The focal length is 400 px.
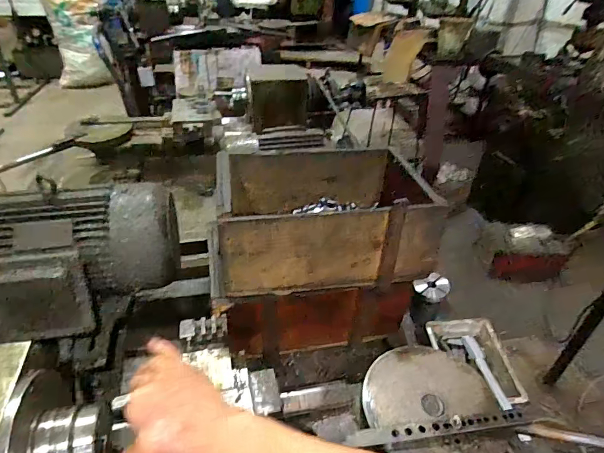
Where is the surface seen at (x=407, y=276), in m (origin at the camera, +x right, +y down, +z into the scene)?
(0.184, 0.087, 0.698)

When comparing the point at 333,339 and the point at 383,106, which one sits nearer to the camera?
the point at 333,339

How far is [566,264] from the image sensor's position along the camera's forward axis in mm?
1936

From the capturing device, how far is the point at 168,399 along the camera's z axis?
32.3cm

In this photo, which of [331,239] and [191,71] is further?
[191,71]

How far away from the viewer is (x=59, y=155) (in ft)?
4.594

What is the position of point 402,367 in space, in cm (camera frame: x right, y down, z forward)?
(14.8, 20.8, 59.1)

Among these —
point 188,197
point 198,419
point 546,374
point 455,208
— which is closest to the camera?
point 198,419

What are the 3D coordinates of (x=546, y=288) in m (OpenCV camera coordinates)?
(1.259, 0.319, 2.066)

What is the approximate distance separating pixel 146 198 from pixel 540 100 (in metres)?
2.041

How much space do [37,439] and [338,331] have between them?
49.1 centimetres

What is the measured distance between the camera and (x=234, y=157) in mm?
768

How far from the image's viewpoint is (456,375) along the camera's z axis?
58.8cm

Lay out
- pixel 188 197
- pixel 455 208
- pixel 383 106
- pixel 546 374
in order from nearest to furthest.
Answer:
pixel 188 197, pixel 546 374, pixel 383 106, pixel 455 208

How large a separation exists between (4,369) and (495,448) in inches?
22.18

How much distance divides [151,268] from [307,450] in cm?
44.3

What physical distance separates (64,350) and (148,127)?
86.4cm

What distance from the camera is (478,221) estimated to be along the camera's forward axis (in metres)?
2.576

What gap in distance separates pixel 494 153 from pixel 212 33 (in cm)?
193.3

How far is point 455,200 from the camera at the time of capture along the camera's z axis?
104.32 inches

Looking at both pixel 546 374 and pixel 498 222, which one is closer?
pixel 546 374

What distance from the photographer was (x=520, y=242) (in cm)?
215.1

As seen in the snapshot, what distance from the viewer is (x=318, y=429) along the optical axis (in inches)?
22.27
